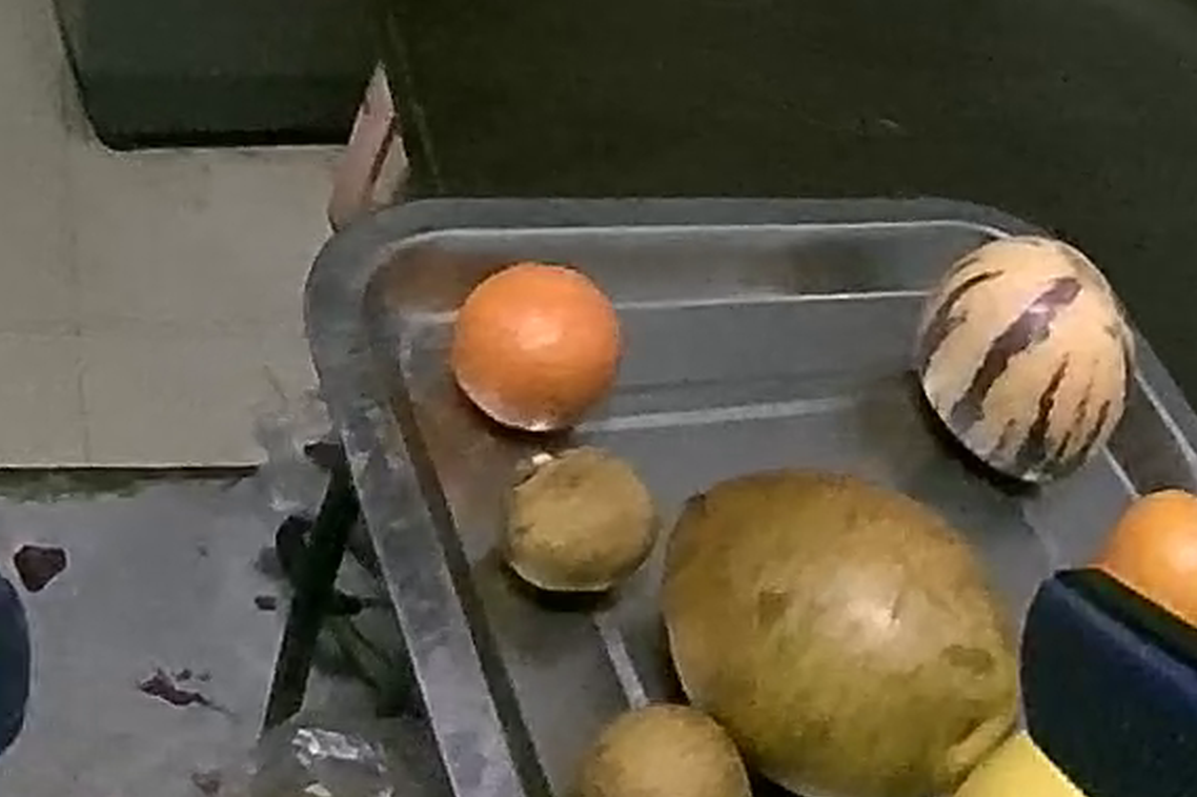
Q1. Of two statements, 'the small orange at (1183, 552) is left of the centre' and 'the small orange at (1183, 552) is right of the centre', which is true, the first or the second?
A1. the second

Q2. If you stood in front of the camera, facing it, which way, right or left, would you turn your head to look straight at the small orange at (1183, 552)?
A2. left

